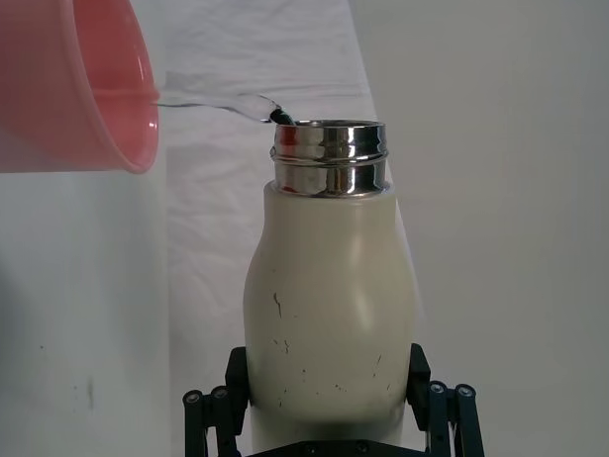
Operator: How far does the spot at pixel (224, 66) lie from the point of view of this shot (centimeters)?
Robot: 62.3 centimeters
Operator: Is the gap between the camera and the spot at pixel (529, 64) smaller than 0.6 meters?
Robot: no
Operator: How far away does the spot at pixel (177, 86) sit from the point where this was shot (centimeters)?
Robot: 60.7 centimeters
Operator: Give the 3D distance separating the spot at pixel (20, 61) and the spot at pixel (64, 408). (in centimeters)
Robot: 19.1 centimeters
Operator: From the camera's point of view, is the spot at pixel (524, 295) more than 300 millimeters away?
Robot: yes
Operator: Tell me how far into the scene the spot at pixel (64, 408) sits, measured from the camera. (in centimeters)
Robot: 21.2 centimeters
